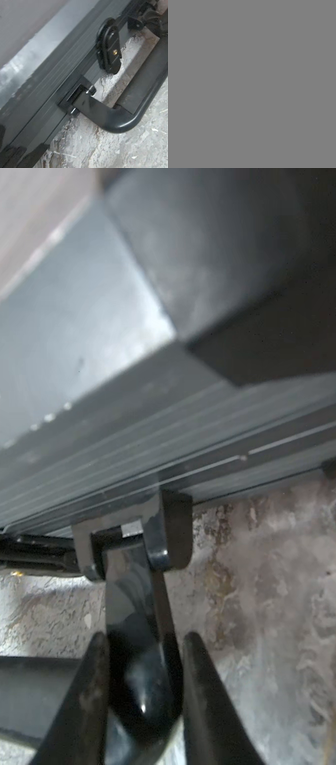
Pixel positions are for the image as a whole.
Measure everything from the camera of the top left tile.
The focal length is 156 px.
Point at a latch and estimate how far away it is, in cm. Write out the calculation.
Location: (108, 50)
Edge pixels: (105, 22), (111, 73)
Span in pixels = √((111 − 105)² + (73 − 22)²) = 51 px
Actual span ≈ 5.4 cm
Depth = focal length × actual span ÷ span in pixels = 156 × 5.4 ÷ 51 = 16.5 cm
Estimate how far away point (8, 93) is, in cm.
9.8
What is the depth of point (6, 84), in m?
0.097
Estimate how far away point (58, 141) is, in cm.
17.7
